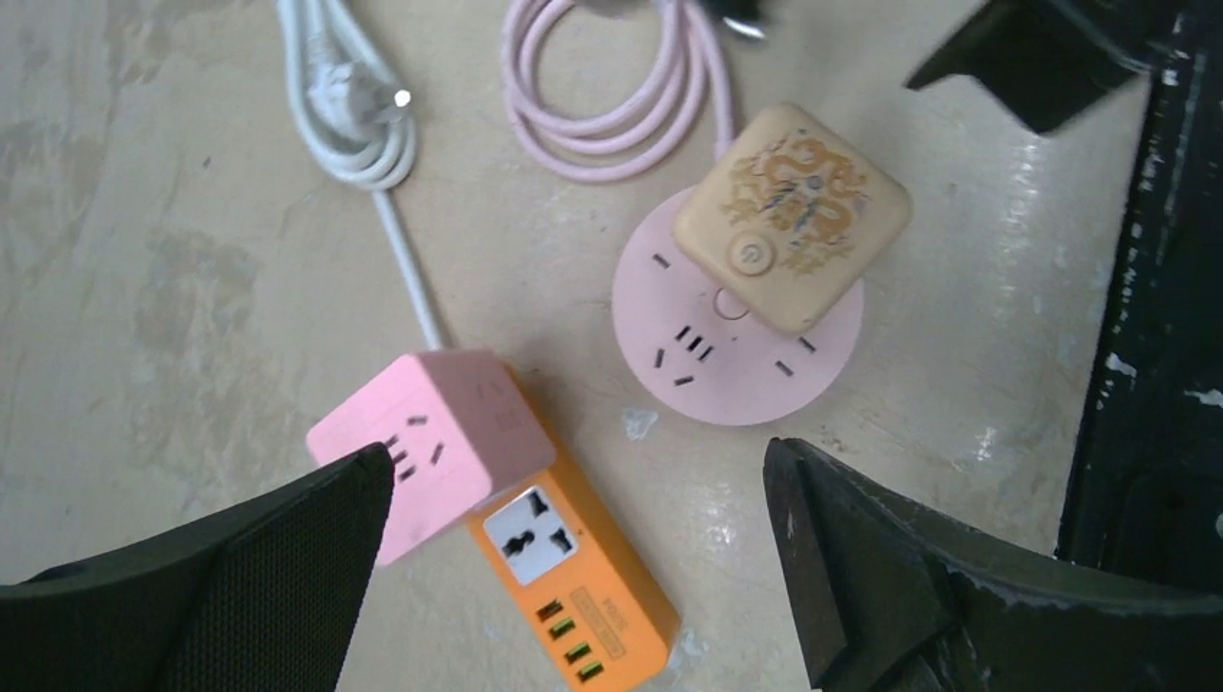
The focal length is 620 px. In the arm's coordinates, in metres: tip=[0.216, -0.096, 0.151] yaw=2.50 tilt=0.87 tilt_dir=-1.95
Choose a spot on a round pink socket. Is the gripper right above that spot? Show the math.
Round pink socket: pixel (736, 374)
Spot straight below the gripper: (681, 405)
Gap right in the picture: about 0.023 m
Gap up in the picture: about 0.013 m
Picture right, in the arm's axes = (cos(yaw), sin(yaw)) = (cos(2.50), sin(2.50)) = (-0.801, 0.598)
Picture up, in the arm's axes = (-sin(yaw), cos(yaw)) = (-0.598, -0.801)
Move = gap right * picture right + gap up * picture up = 0.023 * (-0.801, 0.598) + 0.013 * (-0.598, -0.801) = (-0.026, 0.003) m
Goal = tip + move = (0.216, -0.096) + (-0.026, 0.003) = (0.190, -0.093) m
Length of the move = sqrt((-0.026)^2 + 0.003^2) = 0.026 m
Lined up (within 0.02 m)? 0.026 >= 0.02, so no
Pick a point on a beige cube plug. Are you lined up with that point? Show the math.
Beige cube plug: pixel (796, 212)
Spot straight below the gripper: (681, 405)
Gap right in the picture: about 0.047 m
Gap up in the picture: about 0.065 m
Picture right, in the arm's axes = (cos(yaw), sin(yaw)) = (cos(2.50), sin(2.50)) = (-0.801, 0.598)
Picture up, in the arm's axes = (-sin(yaw), cos(yaw)) = (-0.598, -0.801)
Move = gap right * picture right + gap up * picture up = 0.047 * (-0.801, 0.598) + 0.065 * (-0.598, -0.801) = (-0.077, -0.024) m
Goal = tip + move = (0.216, -0.096) + (-0.077, -0.024) = (0.139, -0.120) m
Length of the move = sqrt((-0.077)^2 + (-0.024)^2) = 0.081 m
Lined up (within 0.02 m)? 0.081 >= 0.02, so no
